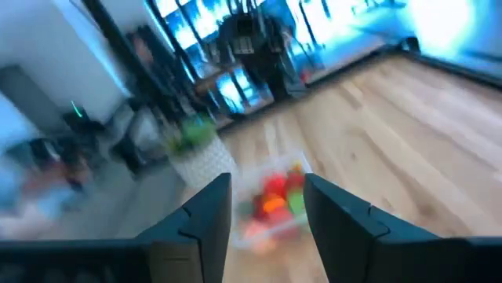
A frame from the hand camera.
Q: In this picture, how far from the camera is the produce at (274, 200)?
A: about 42.3 centimetres
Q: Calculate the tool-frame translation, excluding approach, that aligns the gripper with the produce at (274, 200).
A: 3.0 centimetres to the right, then 18.6 centimetres down
